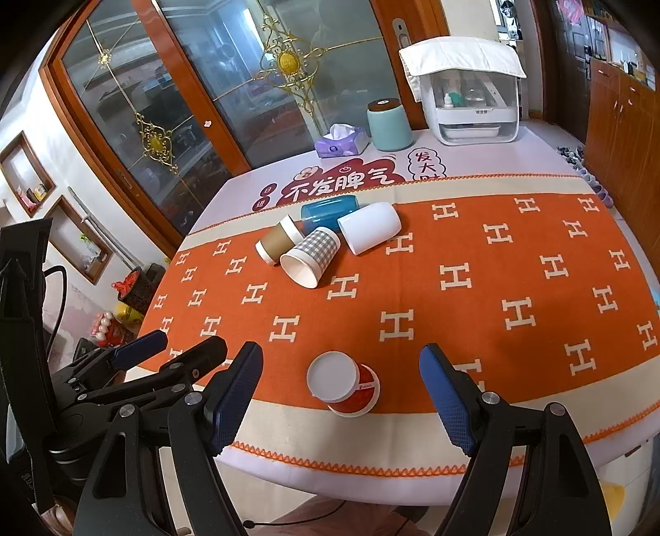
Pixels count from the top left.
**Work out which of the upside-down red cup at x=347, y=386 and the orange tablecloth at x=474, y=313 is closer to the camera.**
The upside-down red cup.

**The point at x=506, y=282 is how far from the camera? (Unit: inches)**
Approximately 12.5 in.

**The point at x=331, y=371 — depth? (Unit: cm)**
Approximately 25.2 cm.

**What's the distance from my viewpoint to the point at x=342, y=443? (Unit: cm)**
Approximately 26.8 cm.

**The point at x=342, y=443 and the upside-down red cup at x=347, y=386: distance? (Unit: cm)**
Approximately 10.0 cm.

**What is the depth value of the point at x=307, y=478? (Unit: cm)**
Approximately 24.9 cm.

